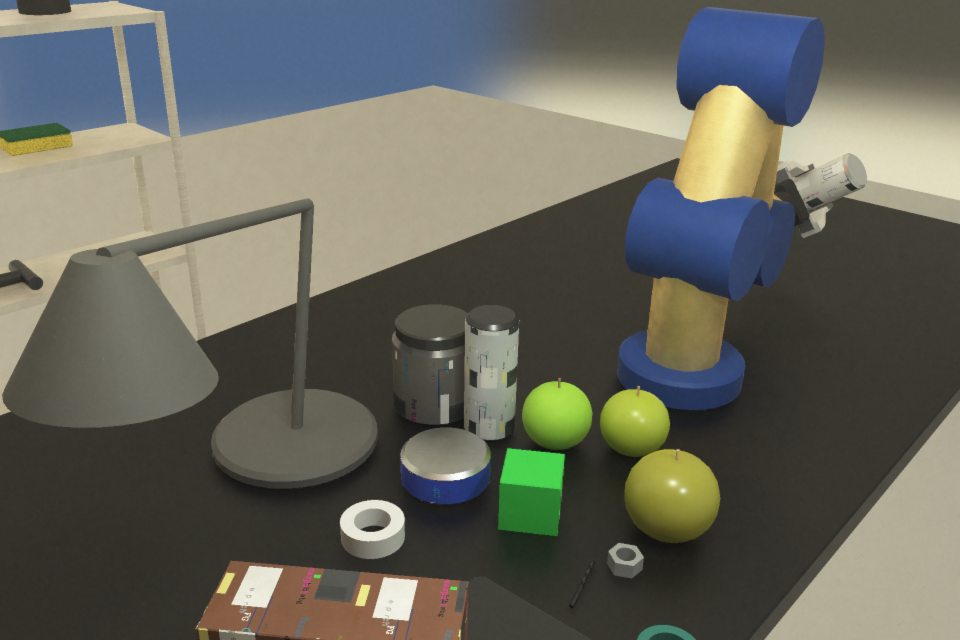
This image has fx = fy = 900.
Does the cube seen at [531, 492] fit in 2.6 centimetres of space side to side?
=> no
